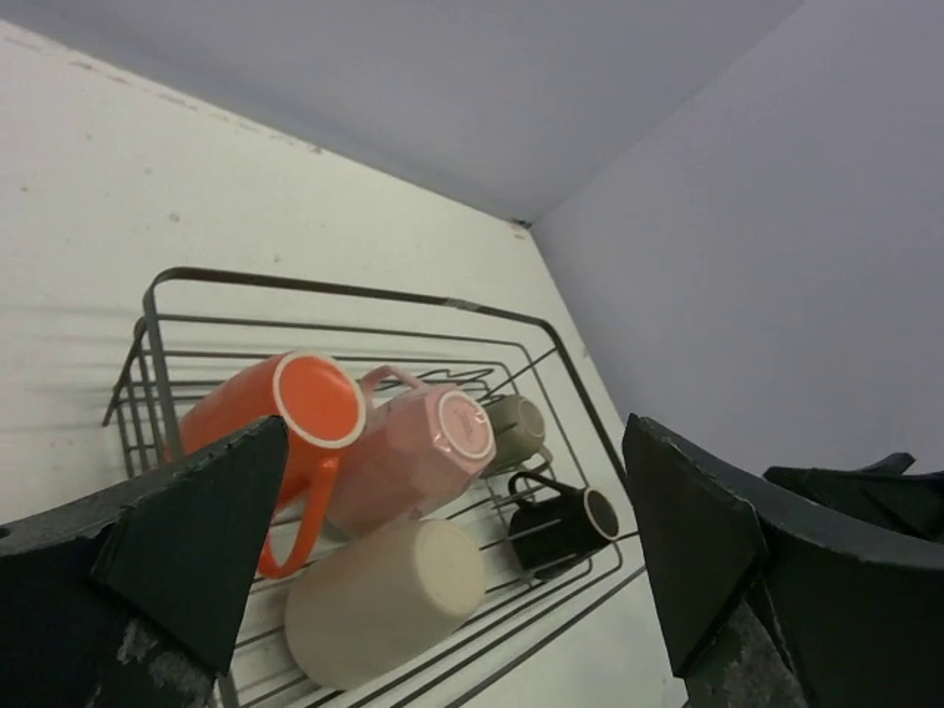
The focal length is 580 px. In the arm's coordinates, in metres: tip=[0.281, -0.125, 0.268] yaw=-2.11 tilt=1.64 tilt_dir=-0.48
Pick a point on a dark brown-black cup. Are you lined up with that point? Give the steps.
Dark brown-black cup: at (562, 530)
Going straight down, the gripper lands at: (93, 696)
Gap right in the image ≈ 0.281 m
Gap up in the image ≈ 0.166 m
Image right, in the arm's axes = (cos(yaw), sin(yaw)) = (cos(-2.11), sin(-2.11)) = (-0.513, -0.858)
Image up, in the arm's axes = (-sin(yaw), cos(yaw)) = (0.858, -0.513)
Move = gap right × image right + gap up × image up = 0.281 × (-0.513, -0.858) + 0.166 × (0.858, -0.513) = (-0.002, -0.326) m
Target = tip + move = (0.281, -0.125) + (-0.002, -0.326) = (0.279, -0.451) m
Distance to move = √((-0.002)² + (-0.326)²) = 0.326 m
Lined up (within 0.02 m)? 0.326 ≥ 0.02, so no
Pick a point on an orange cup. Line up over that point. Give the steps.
Orange cup: at (300, 387)
Going straight down, the gripper lands at: (93, 696)
Gap right in the image ≈ 0.004 m
Gap up in the image ≈ 0.116 m
Image right, in the arm's axes = (cos(yaw), sin(yaw)) = (cos(-2.11), sin(-2.11)) = (-0.513, -0.858)
Image up, in the arm's axes = (-sin(yaw), cos(yaw)) = (0.858, -0.513)
Move = gap right × image right + gap up × image up = 0.004 × (-0.513, -0.858) + 0.116 × (0.858, -0.513) = (0.097, -0.063) m
Target = tip + move = (0.281, -0.125) + (0.097, -0.063) = (0.378, -0.188) m
Distance to move = √(0.097² + (-0.063)²) = 0.116 m
Already lined up (within 0.02 m)? 0.116 ≥ 0.02, so no
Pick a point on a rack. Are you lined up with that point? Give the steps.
Rack: at (211, 328)
Going straight down, the gripper lands at: (93, 696)
Gap right in the image ≈ -0.030 m (measured parallel to the ground, though from here the point appears right of the landing spot)
Gap up in the image ≈ 0.241 m
Image right, in the arm's axes = (cos(yaw), sin(yaw)) = (cos(-2.11), sin(-2.11)) = (-0.513, -0.858)
Image up, in the arm's axes = (-sin(yaw), cos(yaw)) = (0.858, -0.513)
Move = gap right × image right + gap up × image up = -0.030 × (-0.513, -0.858) + 0.241 × (0.858, -0.513) = (0.222, -0.098) m
Target = tip + move = (0.281, -0.125) + (0.222, -0.098) = (0.503, -0.223) m
Distance to move = √(0.222² + (-0.098)²) = 0.243 m
Lined up (within 0.02 m)? 0.243 ≥ 0.02, so no
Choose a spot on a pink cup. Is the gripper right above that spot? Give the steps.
Pink cup: at (424, 446)
Going straight down, the gripper lands at: (93, 696)
Gap right in the image ≈ 0.089 m
Gap up in the image ≈ 0.124 m
Image right, in the arm's axes = (cos(yaw), sin(yaw)) = (cos(-2.11), sin(-2.11)) = (-0.513, -0.858)
Image up, in the arm's axes = (-sin(yaw), cos(yaw)) = (0.858, -0.513)
Move = gap right × image right + gap up × image up = 0.089 × (-0.513, -0.858) + 0.124 × (0.858, -0.513) = (0.061, -0.140) m
Target = tip + move = (0.281, -0.125) + (0.061, -0.140) = (0.342, -0.265) m
Distance to move = √(0.061² + (-0.140)²) = 0.153 m
Lined up (within 0.02 m)? 0.153 ≥ 0.02, so no
